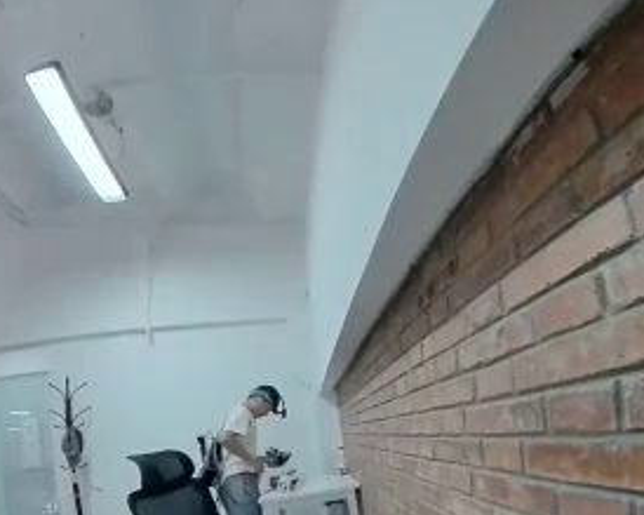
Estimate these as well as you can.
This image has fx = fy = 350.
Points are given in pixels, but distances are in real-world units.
range the spot at pixel (198,248) to the spot at pixel (182,179) = 67 cm.
distance from the spot at pixel (184,306) to the spot at pixel (130,419) = 109 cm.
the spot at pixel (198,248) depth = 367 cm.
the spot at pixel (165,156) to the spot at pixel (388,443) straight line = 286 cm.
the spot at pixel (130,419) depth estimate = 289 cm.
camera depth of the spot at pixel (388,443) = 112 cm.
measured depth of the spot at pixel (182,179) = 332 cm.
the spot at pixel (165,156) depth estimate = 308 cm.
